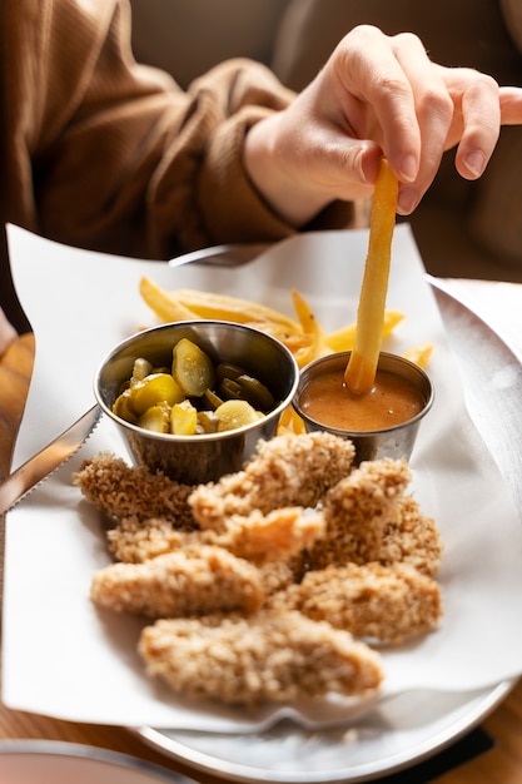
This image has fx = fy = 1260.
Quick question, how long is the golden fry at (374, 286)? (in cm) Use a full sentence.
In the real world, the longest dimension of the golden fry at (374, 286) is about 9.4 cm.
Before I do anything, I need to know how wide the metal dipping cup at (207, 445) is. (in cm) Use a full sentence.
The metal dipping cup at (207, 445) has a width of 7.6 cm.
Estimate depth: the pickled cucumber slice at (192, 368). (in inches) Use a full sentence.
The camera sees the pickled cucumber slice at (192, 368) at a depth of 19.8 in.
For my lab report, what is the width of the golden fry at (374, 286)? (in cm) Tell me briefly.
Edge to edge, the golden fry at (374, 286) spans 0.9 cm.
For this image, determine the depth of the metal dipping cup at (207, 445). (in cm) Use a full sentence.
Measured from the camera, the metal dipping cup at (207, 445) is 46.4 cm away.
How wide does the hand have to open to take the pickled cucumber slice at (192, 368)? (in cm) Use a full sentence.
To grasp the pickled cucumber slice at (192, 368), the gripper must open about 1.6 cm.
